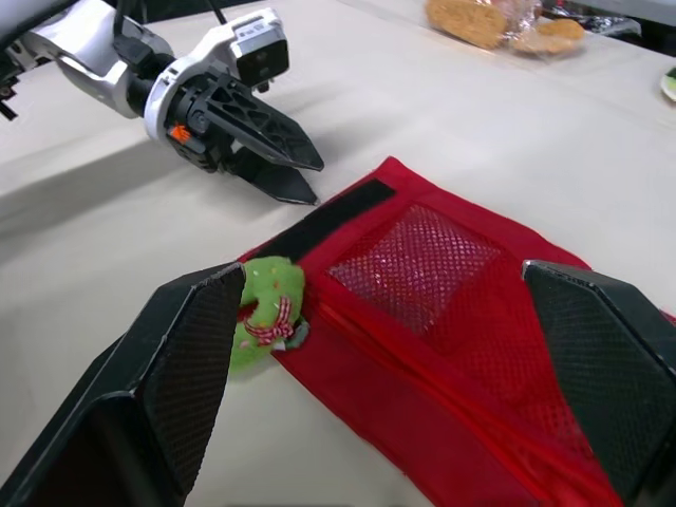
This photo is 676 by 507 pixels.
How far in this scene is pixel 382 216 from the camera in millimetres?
298

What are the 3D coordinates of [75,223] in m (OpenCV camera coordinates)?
(-0.200, -0.021, 0.310)

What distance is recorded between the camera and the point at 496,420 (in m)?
0.196

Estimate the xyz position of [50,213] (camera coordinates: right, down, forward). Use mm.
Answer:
(-226, -29, 318)

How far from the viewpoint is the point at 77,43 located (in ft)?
0.871

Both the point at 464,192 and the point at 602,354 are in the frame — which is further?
the point at 464,192

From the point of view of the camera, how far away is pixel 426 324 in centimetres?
23.7

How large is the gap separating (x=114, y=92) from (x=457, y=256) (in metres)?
0.254

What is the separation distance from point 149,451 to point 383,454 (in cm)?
15.8

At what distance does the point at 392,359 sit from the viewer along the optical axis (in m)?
0.227

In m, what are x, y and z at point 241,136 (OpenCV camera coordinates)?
(-0.064, -0.074, 0.266)

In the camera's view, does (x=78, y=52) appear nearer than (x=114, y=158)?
Yes

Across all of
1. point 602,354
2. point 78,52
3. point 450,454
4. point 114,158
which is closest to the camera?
point 602,354

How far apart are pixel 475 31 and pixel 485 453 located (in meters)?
0.526

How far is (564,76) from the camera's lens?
492 millimetres

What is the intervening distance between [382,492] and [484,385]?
73mm

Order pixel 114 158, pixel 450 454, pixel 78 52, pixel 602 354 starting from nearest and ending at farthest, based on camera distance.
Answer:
pixel 602 354 → pixel 450 454 → pixel 78 52 → pixel 114 158

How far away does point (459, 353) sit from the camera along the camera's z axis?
224 mm

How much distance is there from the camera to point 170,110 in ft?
0.889

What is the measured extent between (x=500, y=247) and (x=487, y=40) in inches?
15.22

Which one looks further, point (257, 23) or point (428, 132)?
point (428, 132)

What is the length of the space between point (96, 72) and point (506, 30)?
47.7 cm

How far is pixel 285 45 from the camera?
0.305 metres
